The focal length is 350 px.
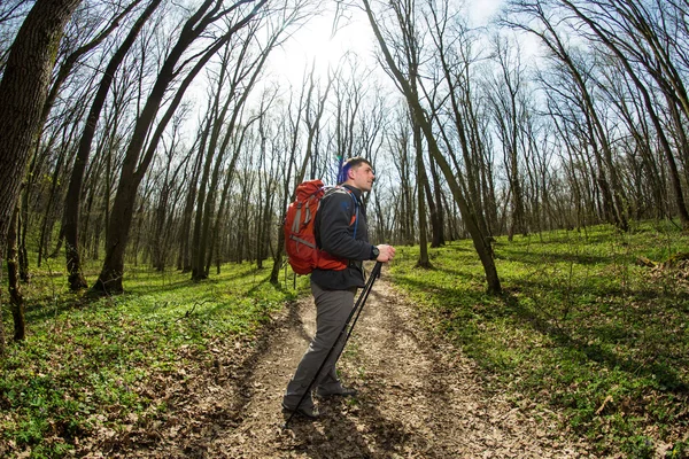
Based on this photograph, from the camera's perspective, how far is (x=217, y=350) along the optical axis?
5609 mm

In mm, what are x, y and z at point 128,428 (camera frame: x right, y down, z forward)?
(-2075, 1910, 3357)

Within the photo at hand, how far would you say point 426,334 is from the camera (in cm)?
693

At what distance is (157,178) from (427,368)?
33446 mm

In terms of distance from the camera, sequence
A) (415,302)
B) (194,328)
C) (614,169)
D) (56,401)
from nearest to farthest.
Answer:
(56,401) < (194,328) < (415,302) < (614,169)

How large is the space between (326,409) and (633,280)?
21.1 feet

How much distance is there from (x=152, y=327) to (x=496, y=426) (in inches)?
209

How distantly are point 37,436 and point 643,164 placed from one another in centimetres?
2845

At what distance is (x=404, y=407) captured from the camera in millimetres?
4125

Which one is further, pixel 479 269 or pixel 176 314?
pixel 479 269

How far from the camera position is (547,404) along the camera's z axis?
3.96 metres

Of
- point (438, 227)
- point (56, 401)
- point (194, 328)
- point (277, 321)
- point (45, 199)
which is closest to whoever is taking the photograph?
point (56, 401)

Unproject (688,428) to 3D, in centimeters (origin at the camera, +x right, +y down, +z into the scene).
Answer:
(299, 173, 305)

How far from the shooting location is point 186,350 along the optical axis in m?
5.23

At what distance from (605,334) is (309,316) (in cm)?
601

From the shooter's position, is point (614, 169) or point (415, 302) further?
point (614, 169)

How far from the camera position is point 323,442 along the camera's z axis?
339 cm

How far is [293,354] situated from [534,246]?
13.3 metres

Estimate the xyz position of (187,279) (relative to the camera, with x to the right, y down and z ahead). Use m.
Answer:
(-7.67, 2.44, 17.14)

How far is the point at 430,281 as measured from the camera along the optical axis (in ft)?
38.0

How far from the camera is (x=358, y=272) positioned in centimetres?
384

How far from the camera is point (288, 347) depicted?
6.44 metres

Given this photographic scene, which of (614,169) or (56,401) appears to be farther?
(614,169)
